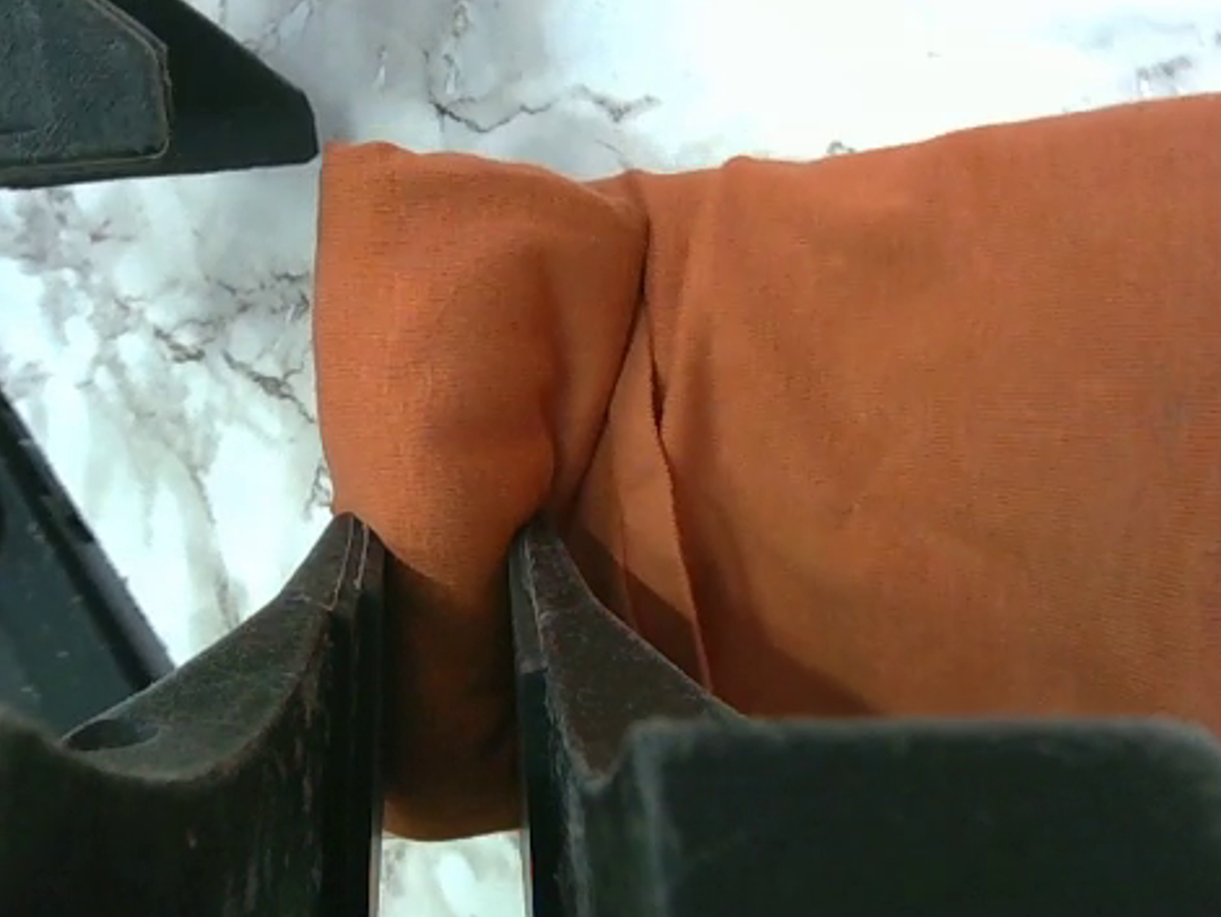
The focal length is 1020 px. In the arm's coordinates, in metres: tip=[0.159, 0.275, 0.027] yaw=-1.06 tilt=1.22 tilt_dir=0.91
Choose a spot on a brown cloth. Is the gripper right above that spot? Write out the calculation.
Brown cloth: at (894, 429)
Spot straight below the gripper: (543, 546)
Offset right in the picture ≈ 0.064 m
Offset up in the picture ≈ 0.009 m
Picture right, in the arm's axes = (cos(yaw), sin(yaw)) = (cos(-1.06), sin(-1.06)) = (0.489, -0.872)
Picture up, in the arm's axes = (-sin(yaw), cos(yaw)) = (0.872, 0.489)
Move = offset right × picture right + offset up × picture up = 0.064 × (0.489, -0.872) + 0.009 × (0.872, 0.489) = (0.039, -0.051) m
Goal = tip + move = (0.159, 0.275) + (0.039, -0.051) = (0.198, 0.224) m
Length of the move = √(0.039² + (-0.051)²) = 0.064 m
Lined up (within 0.02 m)? 0.064 ≥ 0.02, so no
